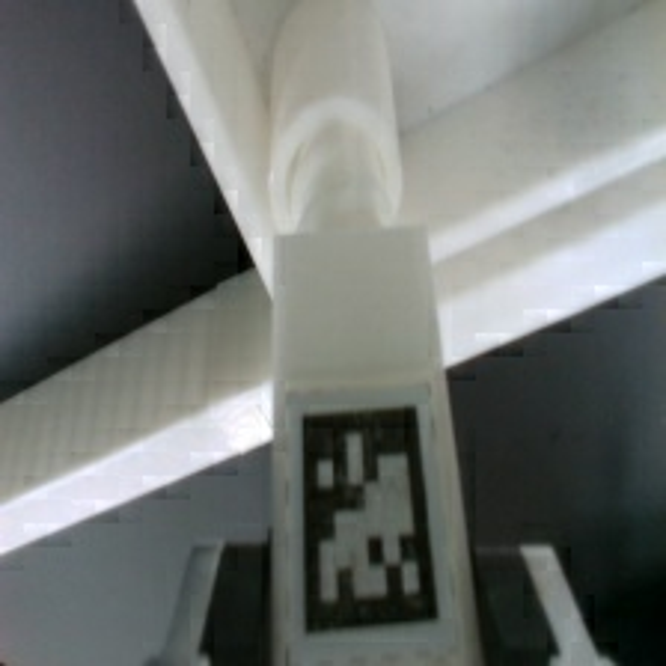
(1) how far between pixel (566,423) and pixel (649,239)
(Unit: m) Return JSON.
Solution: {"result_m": 0.120}
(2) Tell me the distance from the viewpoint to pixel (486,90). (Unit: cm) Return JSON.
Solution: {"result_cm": 14.2}
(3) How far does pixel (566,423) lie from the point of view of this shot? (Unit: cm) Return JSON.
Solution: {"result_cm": 24.3}
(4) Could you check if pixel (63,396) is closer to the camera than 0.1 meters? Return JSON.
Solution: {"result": false}
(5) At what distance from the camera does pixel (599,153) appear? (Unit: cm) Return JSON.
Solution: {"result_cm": 13.0}
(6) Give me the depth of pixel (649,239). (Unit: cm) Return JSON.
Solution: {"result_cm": 13.4}
